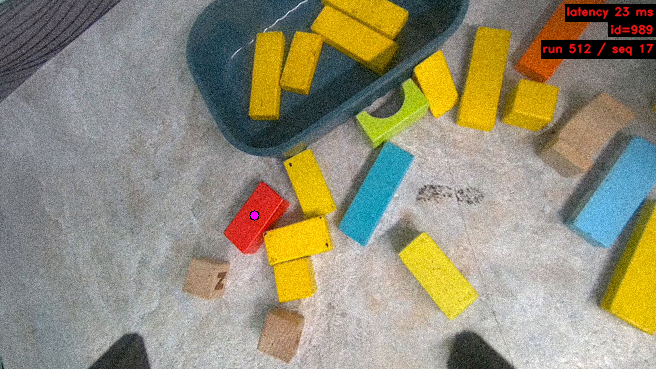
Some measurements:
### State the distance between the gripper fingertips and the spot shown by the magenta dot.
About 9 inches

